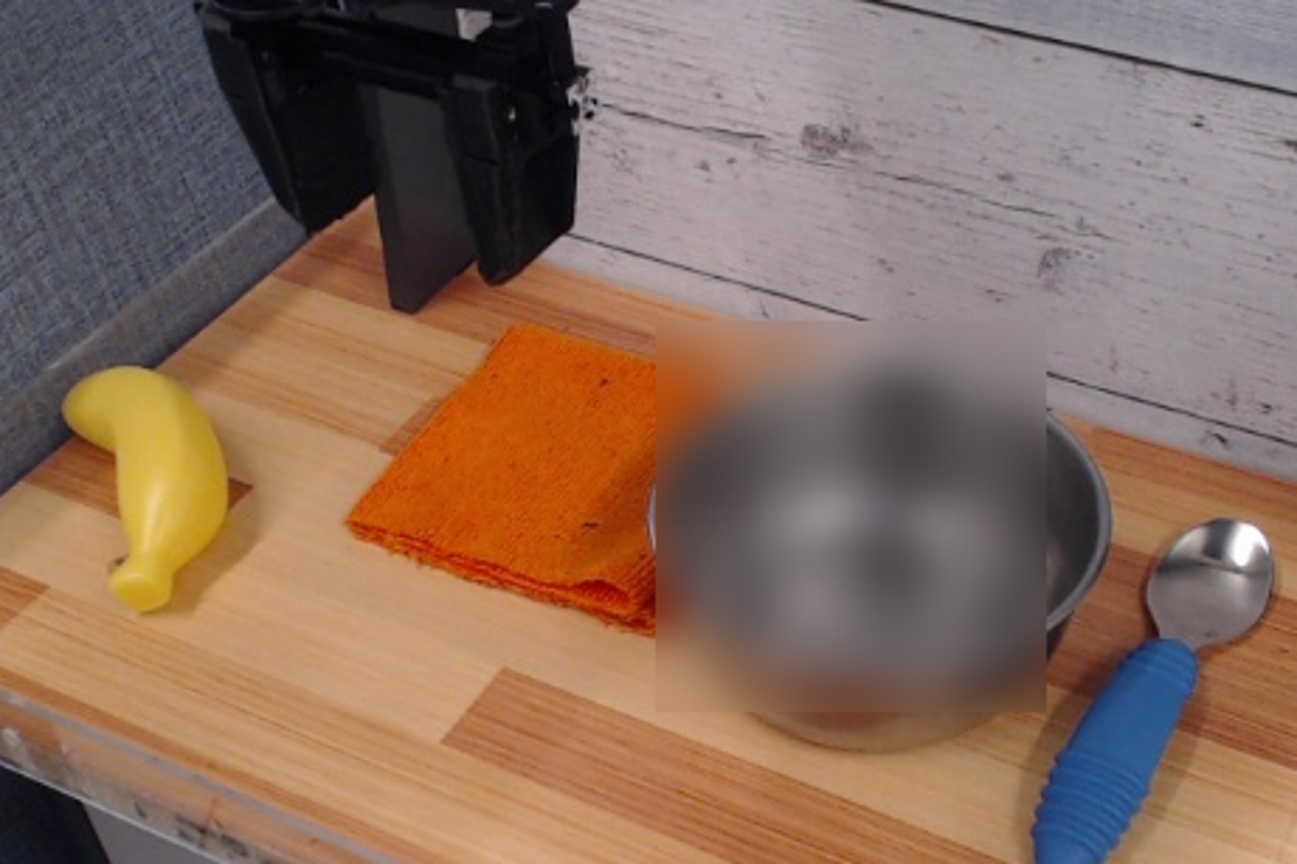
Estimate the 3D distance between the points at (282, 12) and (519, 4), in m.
0.077
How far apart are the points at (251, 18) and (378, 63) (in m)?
0.033
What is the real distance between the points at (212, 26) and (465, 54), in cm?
6.1
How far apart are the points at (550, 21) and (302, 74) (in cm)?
7.9
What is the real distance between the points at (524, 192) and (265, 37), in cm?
6.5
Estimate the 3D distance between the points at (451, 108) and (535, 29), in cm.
2.4
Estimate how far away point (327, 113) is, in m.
0.395
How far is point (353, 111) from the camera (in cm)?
40.2
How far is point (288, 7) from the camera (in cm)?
37.9
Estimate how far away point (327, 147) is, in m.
0.398
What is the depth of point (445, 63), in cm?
35.3
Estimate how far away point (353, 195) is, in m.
0.410
